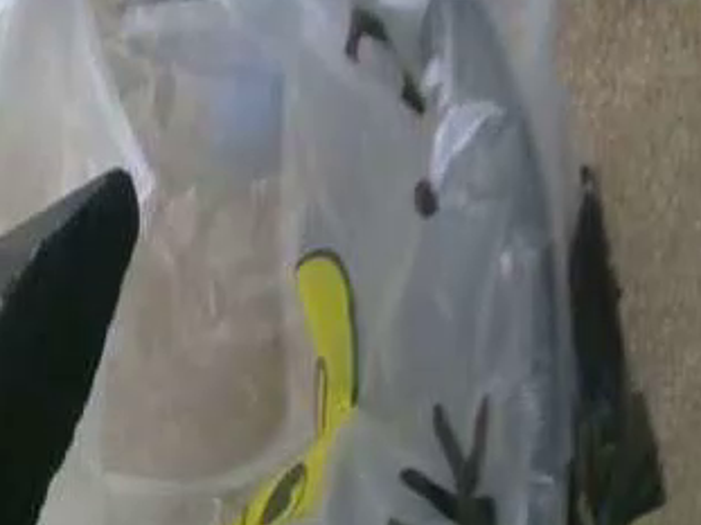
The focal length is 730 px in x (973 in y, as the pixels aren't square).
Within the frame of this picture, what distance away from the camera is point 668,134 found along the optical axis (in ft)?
1.205

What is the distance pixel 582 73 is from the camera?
38.8cm

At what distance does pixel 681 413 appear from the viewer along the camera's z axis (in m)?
0.359

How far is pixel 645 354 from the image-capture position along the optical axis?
367 mm

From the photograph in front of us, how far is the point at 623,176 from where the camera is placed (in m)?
0.376
